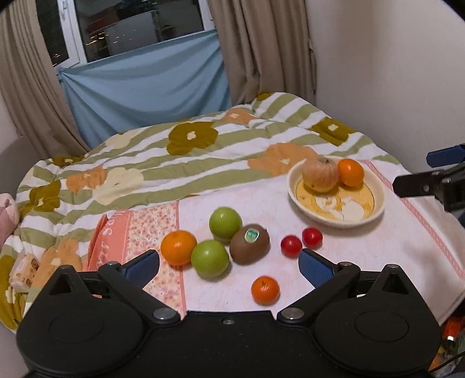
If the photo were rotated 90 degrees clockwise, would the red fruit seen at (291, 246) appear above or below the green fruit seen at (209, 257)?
below

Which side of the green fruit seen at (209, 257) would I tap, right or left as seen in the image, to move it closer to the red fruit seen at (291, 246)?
left

